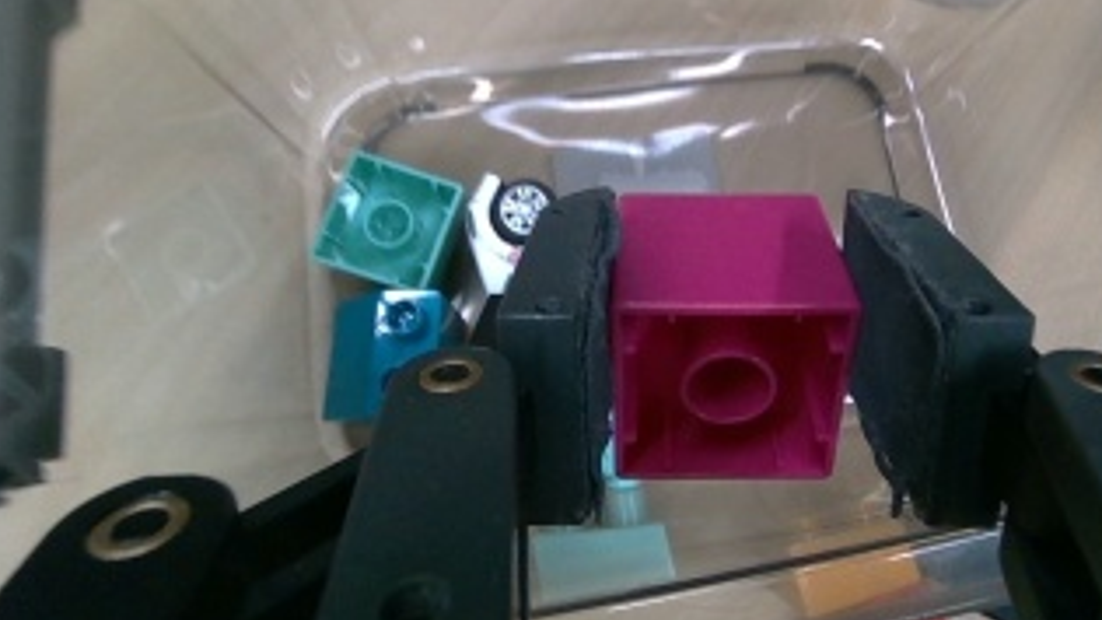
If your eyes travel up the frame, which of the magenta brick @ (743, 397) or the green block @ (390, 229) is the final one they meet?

the green block

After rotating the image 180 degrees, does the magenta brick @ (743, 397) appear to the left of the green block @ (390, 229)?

yes

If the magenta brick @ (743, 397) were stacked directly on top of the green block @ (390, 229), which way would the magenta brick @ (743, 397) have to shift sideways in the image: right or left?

left

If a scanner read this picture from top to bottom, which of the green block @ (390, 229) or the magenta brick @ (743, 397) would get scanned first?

the green block

